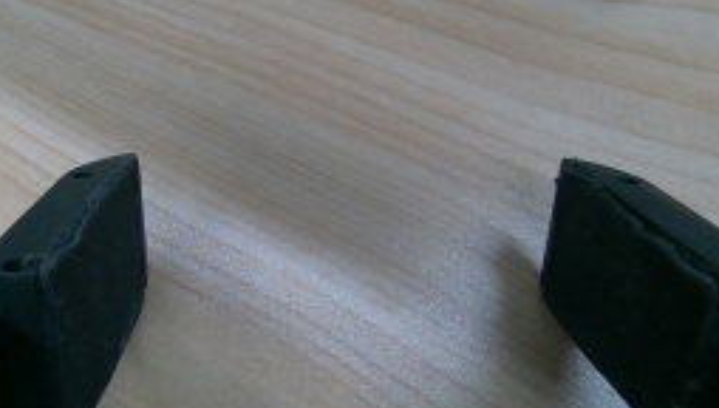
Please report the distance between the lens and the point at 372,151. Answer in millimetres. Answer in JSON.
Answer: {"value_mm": 118}
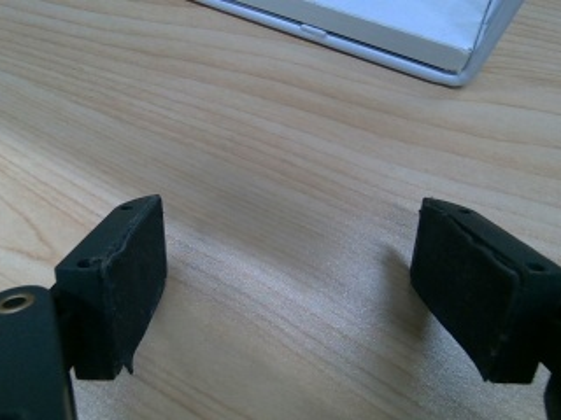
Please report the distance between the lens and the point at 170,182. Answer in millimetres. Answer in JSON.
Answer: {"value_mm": 117}
